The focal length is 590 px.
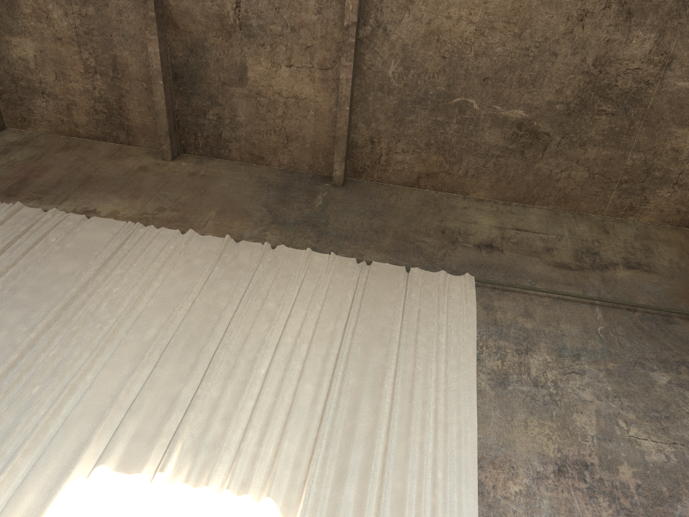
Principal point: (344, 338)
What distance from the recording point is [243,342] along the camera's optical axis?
703cm

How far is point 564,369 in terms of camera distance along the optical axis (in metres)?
7.36

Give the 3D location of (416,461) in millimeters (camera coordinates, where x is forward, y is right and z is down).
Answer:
(5891, 714, 1224)

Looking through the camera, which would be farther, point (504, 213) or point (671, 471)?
point (504, 213)

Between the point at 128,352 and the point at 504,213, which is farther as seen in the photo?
the point at 504,213

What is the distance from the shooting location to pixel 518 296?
8487 millimetres

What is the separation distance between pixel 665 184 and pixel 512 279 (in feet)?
12.1

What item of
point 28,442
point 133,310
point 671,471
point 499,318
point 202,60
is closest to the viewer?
point 28,442

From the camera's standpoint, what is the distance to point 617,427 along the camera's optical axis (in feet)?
21.9

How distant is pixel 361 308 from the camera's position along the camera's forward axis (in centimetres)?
766

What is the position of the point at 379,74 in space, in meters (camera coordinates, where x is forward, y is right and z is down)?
(9.69, 0.57, -4.33)

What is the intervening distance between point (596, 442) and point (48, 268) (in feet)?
23.3

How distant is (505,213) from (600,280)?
2.19 m

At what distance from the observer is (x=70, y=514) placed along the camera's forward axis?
16.7ft

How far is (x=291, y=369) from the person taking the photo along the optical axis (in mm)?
6698

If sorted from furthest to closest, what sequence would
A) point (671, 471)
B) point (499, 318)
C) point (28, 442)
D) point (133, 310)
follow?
1. point (499, 318)
2. point (133, 310)
3. point (671, 471)
4. point (28, 442)

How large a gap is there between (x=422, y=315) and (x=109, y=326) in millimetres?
3880

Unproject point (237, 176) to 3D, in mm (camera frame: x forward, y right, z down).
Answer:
(10649, -1933, -2924)

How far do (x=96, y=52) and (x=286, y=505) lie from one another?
888 centimetres

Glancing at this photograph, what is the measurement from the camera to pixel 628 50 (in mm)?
8903

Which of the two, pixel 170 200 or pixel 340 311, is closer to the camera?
pixel 340 311

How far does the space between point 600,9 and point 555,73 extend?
1005mm

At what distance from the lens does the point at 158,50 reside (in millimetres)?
9643
